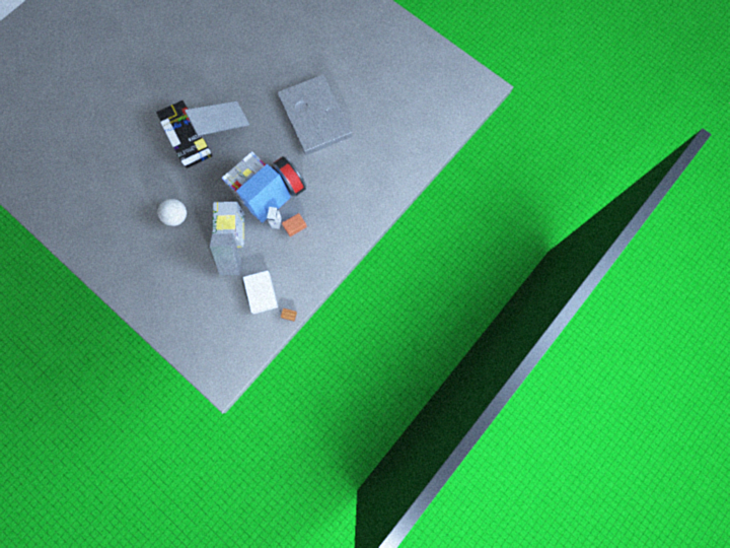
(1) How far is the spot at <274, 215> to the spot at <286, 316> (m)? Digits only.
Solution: 0.208
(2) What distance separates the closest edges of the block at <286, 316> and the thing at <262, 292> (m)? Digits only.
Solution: 0.015
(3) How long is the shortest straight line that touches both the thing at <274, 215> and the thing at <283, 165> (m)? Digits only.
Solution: 0.048
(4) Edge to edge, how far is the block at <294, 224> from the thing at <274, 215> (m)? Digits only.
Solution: 0.007
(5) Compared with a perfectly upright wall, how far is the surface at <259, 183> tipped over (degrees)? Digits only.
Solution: 79
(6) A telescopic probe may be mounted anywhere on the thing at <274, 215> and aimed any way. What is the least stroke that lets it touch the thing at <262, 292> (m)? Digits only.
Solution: 0.102
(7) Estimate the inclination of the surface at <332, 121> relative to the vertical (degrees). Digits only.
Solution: 90
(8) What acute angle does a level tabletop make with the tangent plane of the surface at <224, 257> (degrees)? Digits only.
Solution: 63
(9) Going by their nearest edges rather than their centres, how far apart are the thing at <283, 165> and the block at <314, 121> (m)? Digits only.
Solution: 0.049
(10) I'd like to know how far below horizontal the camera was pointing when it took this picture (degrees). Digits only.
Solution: 76
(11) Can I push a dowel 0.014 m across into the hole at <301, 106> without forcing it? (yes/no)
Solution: Yes
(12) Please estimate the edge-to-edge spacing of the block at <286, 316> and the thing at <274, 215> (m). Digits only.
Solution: 0.178
